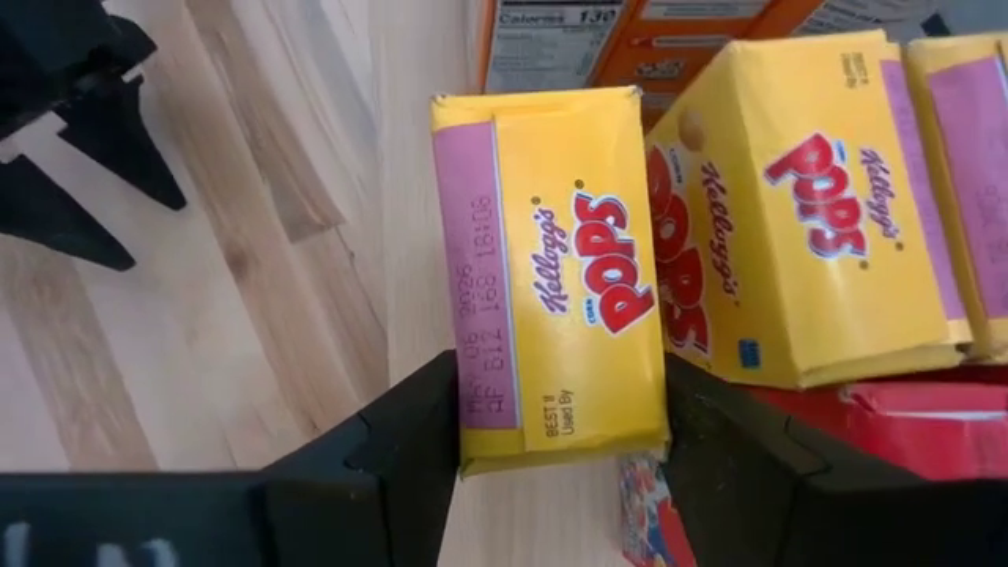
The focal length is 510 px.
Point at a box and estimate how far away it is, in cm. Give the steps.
Pixel: (544, 207)
Edge pixels: (534, 94), (566, 460)
Apparent size = √((566 − 534)² + (460 − 94)²) = 367 px
Physical size ≈ 6.5 cm
Distance from the camera = focal length × physical size ÷ apparent size = 510 × 6.5 ÷ 367 = 9.0 cm
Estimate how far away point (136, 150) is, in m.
0.306
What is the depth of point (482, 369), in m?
0.090
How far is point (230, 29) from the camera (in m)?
0.365
